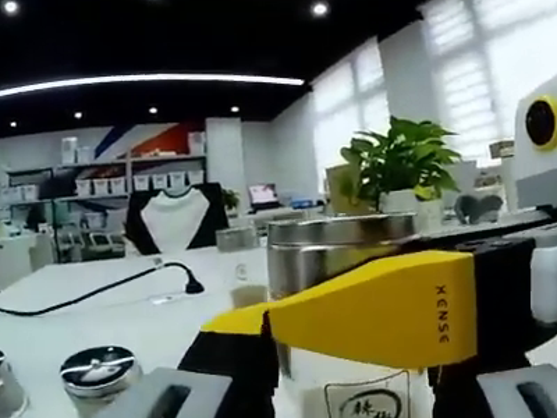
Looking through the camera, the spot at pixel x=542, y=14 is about 1132 millimeters away.
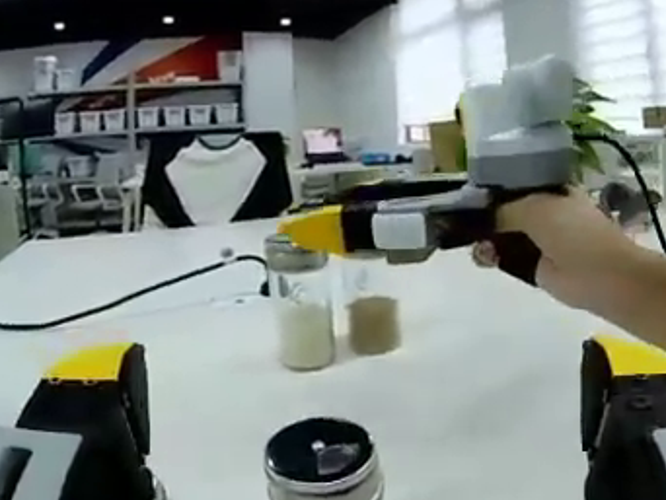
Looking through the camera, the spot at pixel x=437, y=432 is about 268 millimeters away.
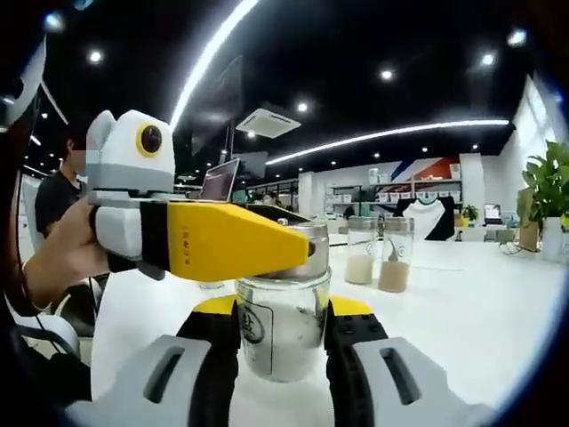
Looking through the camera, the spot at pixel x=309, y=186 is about 5763 millimeters away.
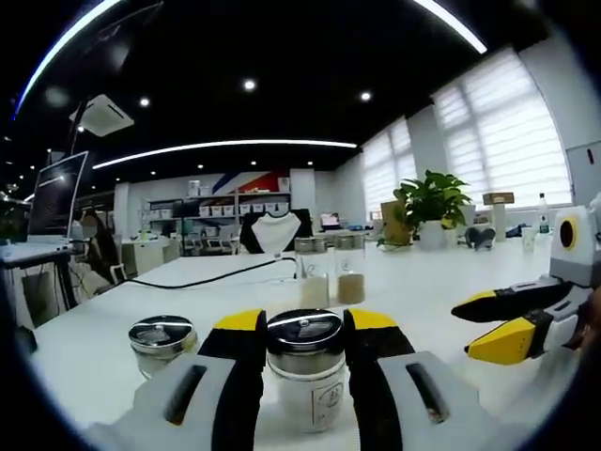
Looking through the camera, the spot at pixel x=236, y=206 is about 4826 millimeters away.
